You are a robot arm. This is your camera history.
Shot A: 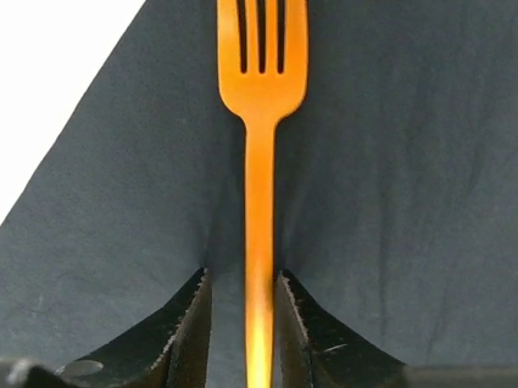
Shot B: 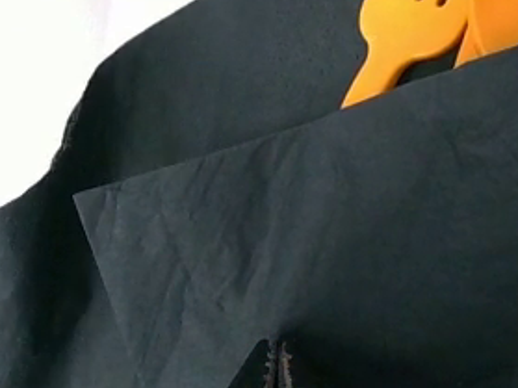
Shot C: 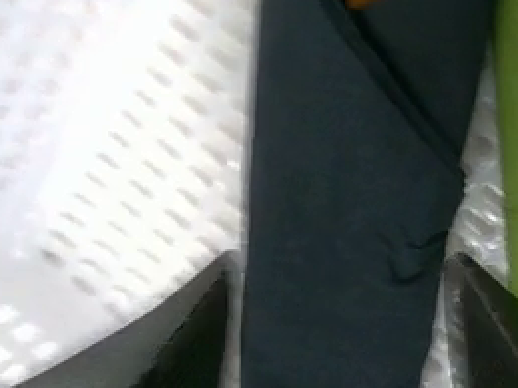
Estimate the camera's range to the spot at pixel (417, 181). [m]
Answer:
0.21 metres from the camera.
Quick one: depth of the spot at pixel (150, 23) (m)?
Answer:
Roughly 0.27 metres from the viewpoint.
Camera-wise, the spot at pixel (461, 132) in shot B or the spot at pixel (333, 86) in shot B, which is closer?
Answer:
Looks like the spot at pixel (461, 132) in shot B.
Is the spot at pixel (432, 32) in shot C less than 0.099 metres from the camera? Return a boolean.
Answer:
false
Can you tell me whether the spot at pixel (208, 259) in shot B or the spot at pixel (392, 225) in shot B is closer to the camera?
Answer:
That's the spot at pixel (392, 225) in shot B.
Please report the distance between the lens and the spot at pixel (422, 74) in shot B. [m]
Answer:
Roughly 0.15 metres.
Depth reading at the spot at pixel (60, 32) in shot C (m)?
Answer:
About 0.27 metres.
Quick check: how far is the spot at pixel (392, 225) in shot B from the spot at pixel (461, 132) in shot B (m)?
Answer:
0.02 metres
